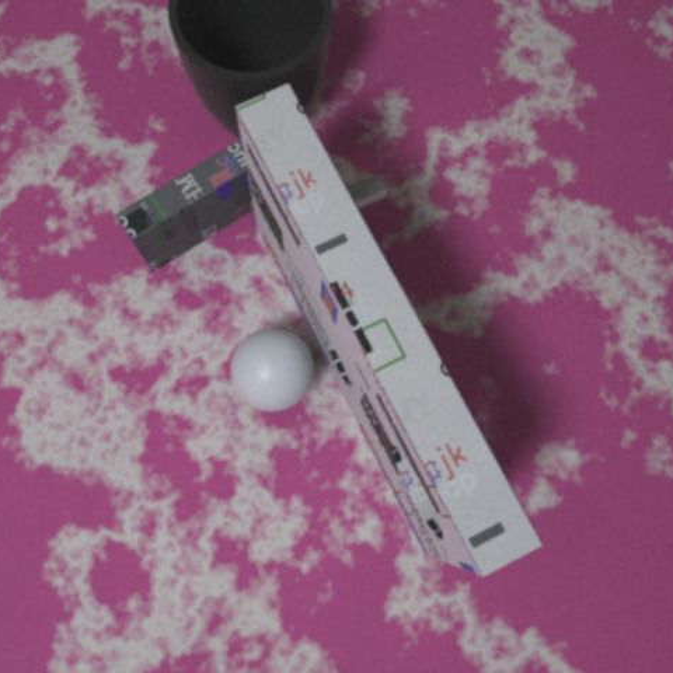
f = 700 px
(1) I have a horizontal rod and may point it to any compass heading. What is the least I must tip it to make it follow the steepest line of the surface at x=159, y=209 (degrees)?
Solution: 0 degrees.
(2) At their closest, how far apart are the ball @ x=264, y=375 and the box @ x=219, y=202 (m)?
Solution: 0.067 metres.
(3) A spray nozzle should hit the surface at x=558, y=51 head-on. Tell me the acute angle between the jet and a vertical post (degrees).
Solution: 0 degrees.
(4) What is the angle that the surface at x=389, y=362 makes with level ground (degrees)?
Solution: 0 degrees.
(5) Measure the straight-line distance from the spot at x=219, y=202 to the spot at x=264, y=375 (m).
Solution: 0.098 metres.
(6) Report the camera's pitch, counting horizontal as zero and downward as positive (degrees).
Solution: 76 degrees.
